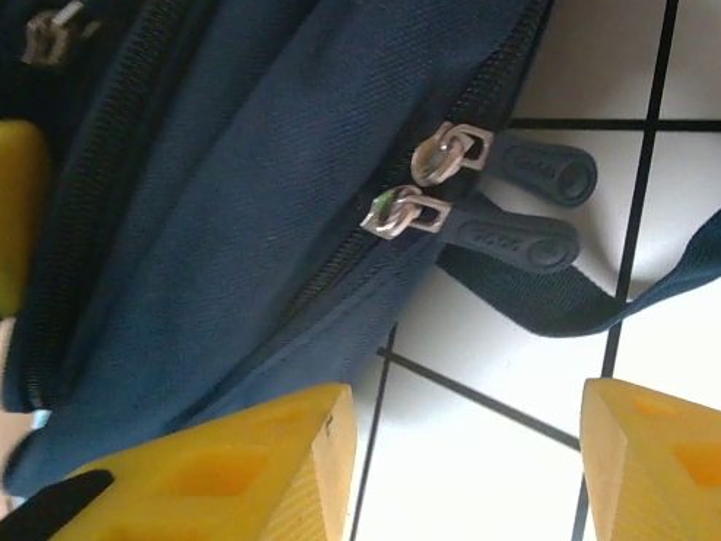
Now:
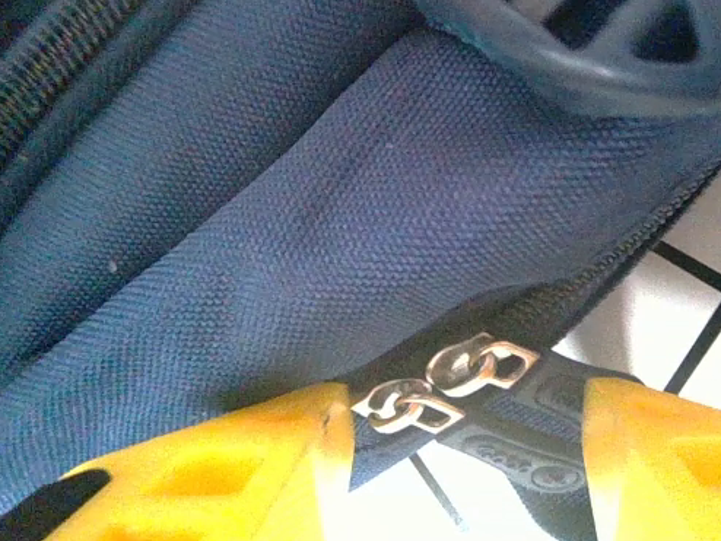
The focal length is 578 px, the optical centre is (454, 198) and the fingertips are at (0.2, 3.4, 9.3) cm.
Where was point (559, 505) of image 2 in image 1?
[557, 293]
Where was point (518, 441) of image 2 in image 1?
[505, 221]
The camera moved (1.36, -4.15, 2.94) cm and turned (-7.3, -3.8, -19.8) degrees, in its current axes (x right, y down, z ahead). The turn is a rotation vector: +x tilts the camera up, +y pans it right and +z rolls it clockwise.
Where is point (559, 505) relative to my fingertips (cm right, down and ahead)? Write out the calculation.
In image 1: (557, 293)
Lens distortion: small
With the camera's turn undone = (557, 293) rotated by (7.3, 3.8, 19.8) degrees = (569, 256)
Parallax in y = 256 - 505 = -249 px
Pixels from centre = 256 - 198 = 58 px
Depth = (focal length * move down - pixels from centre * move ahead) / parallax = (578 * (-4.15) - 58 * 2.94) / (-249) = (-2398.7 - 170.52) / (-249) = -2569.22 / (-249) = 10.3 cm
Right of the camera = (x - centre x) * depth / focal length = (559 - 454) * 10.3 / 578 = 1.9 cm
Down from the camera = (y - centre y) * depth / focal length = (505 - 198) * 10.3 / 578 = 5.5 cm
From the fingertips = (right, down, depth) - fingertips = (1.9, 5.5, 10.3) - (0.2, 3.4, 9.3) = (1.7, 2.1, 1.0) cm
Between the fingers? no
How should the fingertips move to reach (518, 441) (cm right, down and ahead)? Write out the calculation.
In image 1: (505, 221)
Lens distortion: small
With the camera's turn undone = (505, 221) rotated by (7.3, 3.8, 19.8) degrees = (545, 171)
Parallax in y = 171 - 441 = -270 px
Pixels from centre = 171 - 198 = -27 px
Depth = (focal length * move down - pixels from centre * move ahead) / parallax = (578 * (-4.15) - (-27) * 2.94) / (-270) = (-2398.7 - (-79.38)) / (-270) = -2319.32 / (-270) = 8.6 cm
Right of the camera = (x - centre x) * depth / focal length = (518 - 454) * 8.6 / 578 = 1.0 cm
Down from the camera = (y - centre y) * depth / focal length = (441 - 198) * 8.6 / 578 = 3.6 cm
From the fingertips = (right, down, depth) - fingertips = (1.0, 3.6, 8.6) - (0.2, 3.4, 9.3) = (0.8, 0.2, -0.7) cm
Between the fingers? yes
